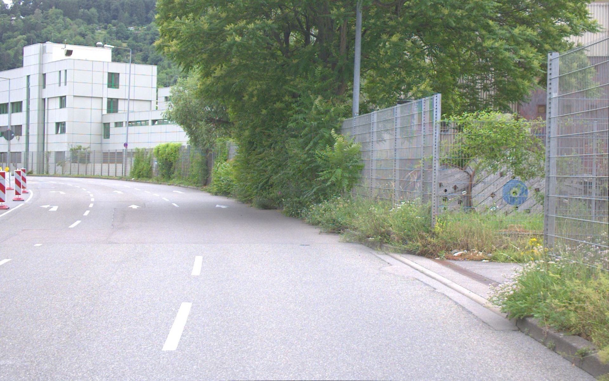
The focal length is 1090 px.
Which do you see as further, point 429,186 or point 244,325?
point 429,186

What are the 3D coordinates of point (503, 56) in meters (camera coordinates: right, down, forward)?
(5.29, -3.39, 28.60)

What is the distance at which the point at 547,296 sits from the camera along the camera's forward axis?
9.94m

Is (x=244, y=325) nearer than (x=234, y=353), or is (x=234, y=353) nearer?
(x=234, y=353)

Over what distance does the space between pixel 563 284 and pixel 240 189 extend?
38959 millimetres

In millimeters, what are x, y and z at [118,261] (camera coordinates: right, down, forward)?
(-2937, 1191, 17361)

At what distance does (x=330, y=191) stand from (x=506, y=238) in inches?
413

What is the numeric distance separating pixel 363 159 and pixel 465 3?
4.81 metres

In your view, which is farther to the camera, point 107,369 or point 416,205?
point 416,205

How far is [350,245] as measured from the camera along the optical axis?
2124 cm

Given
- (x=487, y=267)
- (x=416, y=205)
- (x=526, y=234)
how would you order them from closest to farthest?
1. (x=487, y=267)
2. (x=526, y=234)
3. (x=416, y=205)

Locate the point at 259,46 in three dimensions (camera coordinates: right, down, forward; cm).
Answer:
(-111, -363, 2842)

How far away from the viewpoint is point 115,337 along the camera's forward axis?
9965 millimetres

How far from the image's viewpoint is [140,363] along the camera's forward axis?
865 centimetres

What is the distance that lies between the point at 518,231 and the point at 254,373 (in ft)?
37.5

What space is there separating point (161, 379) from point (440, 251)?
34.0 feet

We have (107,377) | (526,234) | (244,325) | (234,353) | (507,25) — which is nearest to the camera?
(107,377)

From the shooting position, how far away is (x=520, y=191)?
21092mm

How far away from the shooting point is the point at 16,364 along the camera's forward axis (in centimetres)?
861

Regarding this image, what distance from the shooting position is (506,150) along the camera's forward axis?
17808 millimetres

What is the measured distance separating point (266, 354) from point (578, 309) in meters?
2.61

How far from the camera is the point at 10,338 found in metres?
9.81

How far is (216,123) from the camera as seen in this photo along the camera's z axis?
61.5 meters
